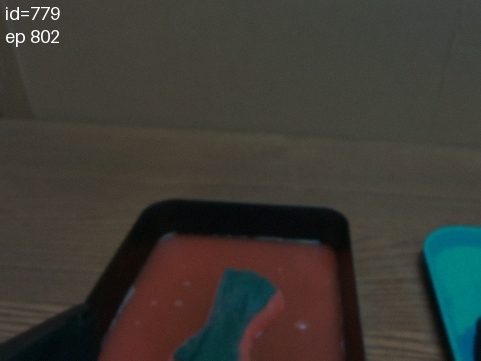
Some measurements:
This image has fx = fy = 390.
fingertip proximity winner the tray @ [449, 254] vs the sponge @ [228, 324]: sponge
